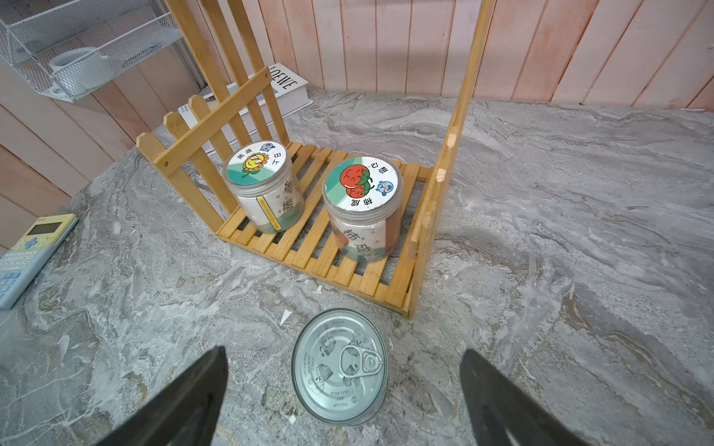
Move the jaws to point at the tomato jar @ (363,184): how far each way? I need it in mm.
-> right 19 mm and up 3 mm
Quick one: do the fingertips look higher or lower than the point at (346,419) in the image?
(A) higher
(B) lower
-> A
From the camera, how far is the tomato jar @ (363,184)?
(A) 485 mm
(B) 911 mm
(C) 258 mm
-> C
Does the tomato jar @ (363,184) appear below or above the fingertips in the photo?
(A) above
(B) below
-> A
